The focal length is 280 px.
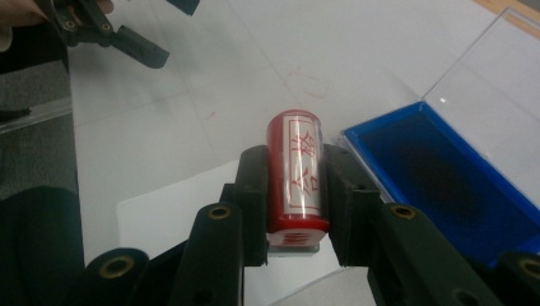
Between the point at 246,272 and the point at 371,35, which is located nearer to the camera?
the point at 246,272

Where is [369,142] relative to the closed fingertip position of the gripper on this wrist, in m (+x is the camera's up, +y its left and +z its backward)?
(0.015, -0.071, -0.107)

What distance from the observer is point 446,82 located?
278 mm

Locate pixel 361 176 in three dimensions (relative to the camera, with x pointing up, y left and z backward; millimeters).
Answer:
(-7, -26, -80)

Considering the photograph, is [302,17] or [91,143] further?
[302,17]

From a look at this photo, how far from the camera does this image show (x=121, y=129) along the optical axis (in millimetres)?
247

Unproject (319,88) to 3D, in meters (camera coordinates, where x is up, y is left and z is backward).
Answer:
(0.063, -0.049, -0.275)

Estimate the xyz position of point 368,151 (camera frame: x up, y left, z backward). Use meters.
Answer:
(0.001, -0.077, -0.214)

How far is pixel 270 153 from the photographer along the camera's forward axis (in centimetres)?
9.7

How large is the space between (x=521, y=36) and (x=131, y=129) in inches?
12.21

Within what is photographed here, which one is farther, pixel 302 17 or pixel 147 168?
pixel 302 17

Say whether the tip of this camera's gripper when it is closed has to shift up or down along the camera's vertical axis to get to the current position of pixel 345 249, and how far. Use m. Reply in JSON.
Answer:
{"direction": "down", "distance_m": 0.020}

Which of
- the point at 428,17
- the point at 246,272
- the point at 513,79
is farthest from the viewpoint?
the point at 428,17

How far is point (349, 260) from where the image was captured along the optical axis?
0.251 feet

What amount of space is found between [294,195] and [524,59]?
0.235 metres

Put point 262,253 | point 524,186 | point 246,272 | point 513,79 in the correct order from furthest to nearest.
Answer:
point 513,79 → point 524,186 → point 246,272 → point 262,253

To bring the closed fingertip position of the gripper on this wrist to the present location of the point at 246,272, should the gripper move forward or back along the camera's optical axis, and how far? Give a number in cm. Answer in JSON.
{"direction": "forward", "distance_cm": 6.7}

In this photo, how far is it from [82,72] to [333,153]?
0.994ft

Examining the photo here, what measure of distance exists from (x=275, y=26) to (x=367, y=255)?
314 mm

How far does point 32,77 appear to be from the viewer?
4.706ft

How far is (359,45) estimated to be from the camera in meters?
0.313

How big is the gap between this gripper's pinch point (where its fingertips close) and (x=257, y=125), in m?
0.142

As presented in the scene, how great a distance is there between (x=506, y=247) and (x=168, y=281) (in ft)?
0.681

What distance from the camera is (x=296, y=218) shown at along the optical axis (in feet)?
0.269

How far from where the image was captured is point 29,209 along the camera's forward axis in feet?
0.735

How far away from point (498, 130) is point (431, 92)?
0.066m

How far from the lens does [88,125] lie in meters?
0.249
